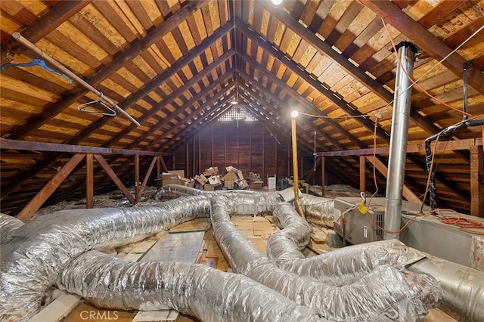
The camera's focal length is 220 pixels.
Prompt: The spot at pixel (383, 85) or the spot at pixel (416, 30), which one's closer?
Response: the spot at pixel (416, 30)

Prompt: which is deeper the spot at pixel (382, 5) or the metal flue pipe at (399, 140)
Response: the metal flue pipe at (399, 140)

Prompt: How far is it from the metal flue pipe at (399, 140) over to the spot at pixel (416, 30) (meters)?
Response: ~0.83 m

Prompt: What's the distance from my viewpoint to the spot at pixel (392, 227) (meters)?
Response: ~1.77 m

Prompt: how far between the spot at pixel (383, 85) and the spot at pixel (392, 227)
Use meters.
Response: ~1.49 m

